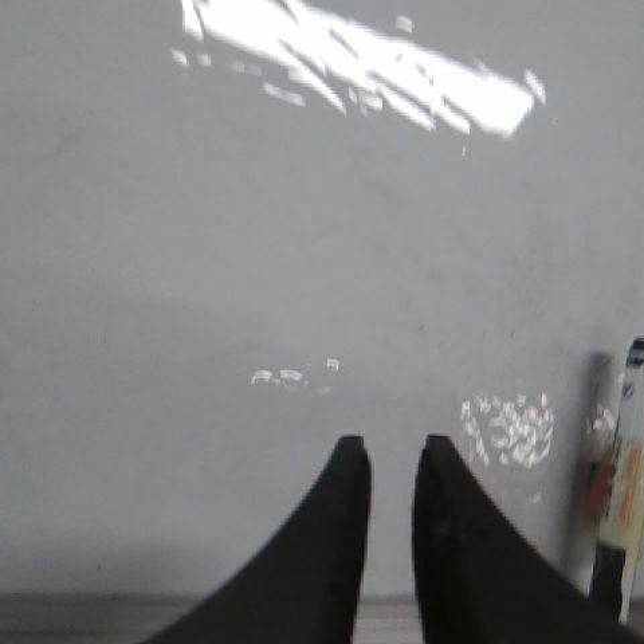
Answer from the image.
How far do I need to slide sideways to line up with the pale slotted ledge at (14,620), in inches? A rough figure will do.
left by 4
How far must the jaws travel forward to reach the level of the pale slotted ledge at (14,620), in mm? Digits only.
56
